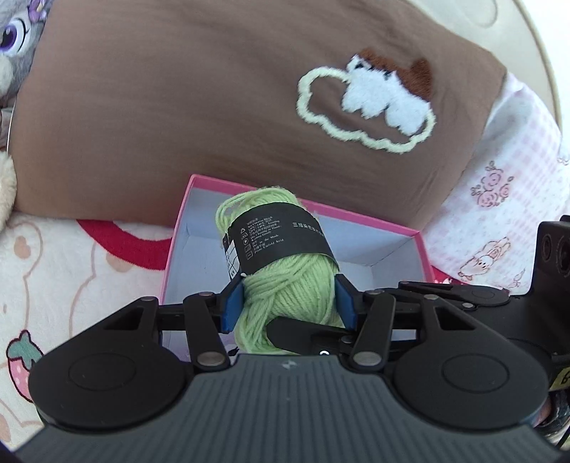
What is the distance between the camera and the spot at (x=102, y=291)?
(A) 0.148 meters
(B) 0.231 meters
(C) 0.361 meters
Answer: (B) 0.231 meters
What is the distance between the camera and the spot at (x=198, y=283)?
(A) 0.045 meters
(B) 0.083 meters
(C) 0.154 meters
(D) 0.286 meters
Answer: (D) 0.286 meters
What is the distance between the camera and the spot at (x=401, y=132)?
(A) 0.255 meters
(B) 0.400 meters
Answer: (A) 0.255 meters
What is the distance between the camera and the spot at (x=500, y=306)?
(A) 0.121 meters
(B) 0.085 meters
Answer: (A) 0.121 meters
What is the distance between the camera and the spot at (x=322, y=134)?
(A) 0.252 meters
(B) 0.124 meters
Answer: (A) 0.252 meters
What is the distance between the camera and the spot at (x=308, y=166)?
(A) 0.265 meters
(B) 0.476 meters
(C) 0.147 meters
(D) 0.858 meters
Answer: (A) 0.265 meters
Please give distance of the spot at (x=401, y=132) from the spot at (x=102, y=291).
(A) 0.367 meters
(B) 0.252 meters
(C) 0.778 meters
(D) 0.534 meters
Answer: (A) 0.367 meters
Is the spot at (x=277, y=229) less than 0.1 meters out from the lens?
(A) Yes
(B) No
Answer: (B) No
